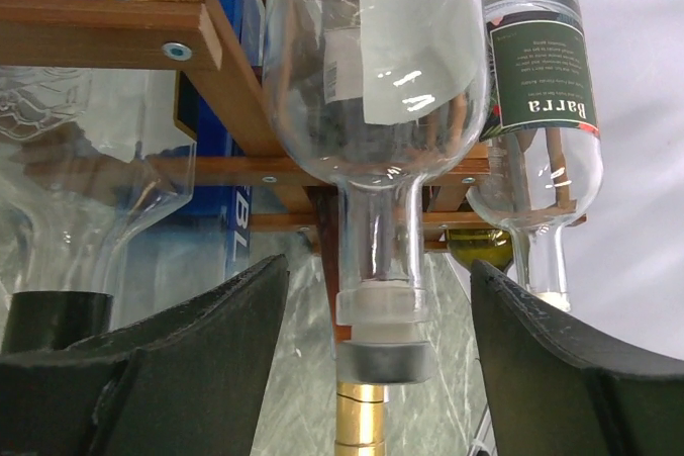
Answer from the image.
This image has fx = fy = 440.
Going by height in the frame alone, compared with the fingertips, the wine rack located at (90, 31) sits higher.
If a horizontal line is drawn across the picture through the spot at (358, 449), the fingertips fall above it.
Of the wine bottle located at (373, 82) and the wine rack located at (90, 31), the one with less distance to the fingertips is the wine bottle.
